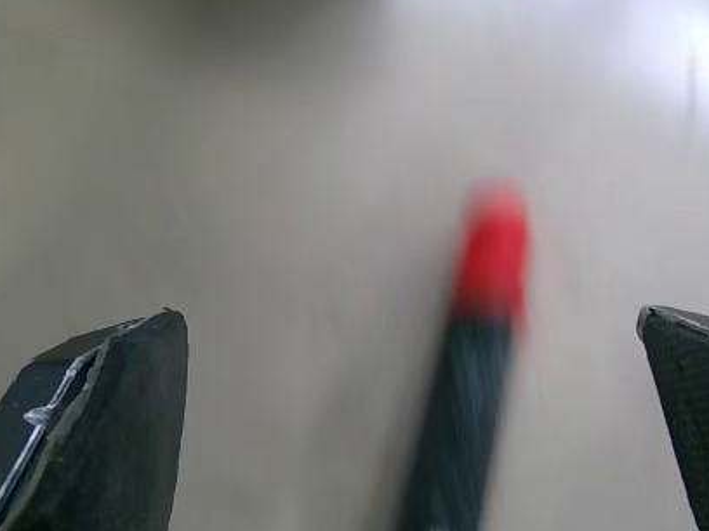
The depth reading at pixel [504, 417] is 0.151 m.
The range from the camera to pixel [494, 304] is 0.160 m.
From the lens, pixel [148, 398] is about 0.082 m away.
